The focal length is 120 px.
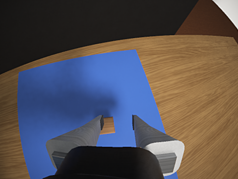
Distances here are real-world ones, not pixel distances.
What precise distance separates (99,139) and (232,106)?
1.259 ft

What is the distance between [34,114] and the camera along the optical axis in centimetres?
18.7

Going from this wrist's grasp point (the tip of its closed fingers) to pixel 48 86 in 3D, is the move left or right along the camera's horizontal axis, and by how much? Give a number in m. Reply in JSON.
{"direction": "left", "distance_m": 0.132}

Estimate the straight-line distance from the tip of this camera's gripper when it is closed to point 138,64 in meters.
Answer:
0.141

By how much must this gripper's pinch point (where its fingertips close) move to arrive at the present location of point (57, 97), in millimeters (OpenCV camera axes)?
(-109, -23, 52)

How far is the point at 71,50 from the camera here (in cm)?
24.4

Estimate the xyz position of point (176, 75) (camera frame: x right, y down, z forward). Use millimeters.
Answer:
(131, -32, 262)

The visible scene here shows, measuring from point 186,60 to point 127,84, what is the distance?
7.03 inches

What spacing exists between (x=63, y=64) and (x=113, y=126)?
154 millimetres

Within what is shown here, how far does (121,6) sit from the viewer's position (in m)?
0.530

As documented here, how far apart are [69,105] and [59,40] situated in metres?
0.550

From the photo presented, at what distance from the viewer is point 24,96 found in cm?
19.4

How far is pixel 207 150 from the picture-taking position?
0.208 m

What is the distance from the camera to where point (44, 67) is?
0.220 m

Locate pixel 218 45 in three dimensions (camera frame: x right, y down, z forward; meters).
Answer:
(0.383, -0.172, 0.355)

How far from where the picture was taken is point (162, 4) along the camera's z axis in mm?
570

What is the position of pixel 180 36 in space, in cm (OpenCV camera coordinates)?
(18.2, -15.8, 31.7)

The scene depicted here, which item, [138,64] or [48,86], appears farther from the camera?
[138,64]

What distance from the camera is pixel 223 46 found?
36.1cm

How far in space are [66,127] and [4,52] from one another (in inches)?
25.95

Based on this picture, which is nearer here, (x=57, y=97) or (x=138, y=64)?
(x=57, y=97)

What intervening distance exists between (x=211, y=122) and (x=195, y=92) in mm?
86

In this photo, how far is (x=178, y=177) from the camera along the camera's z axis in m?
0.182
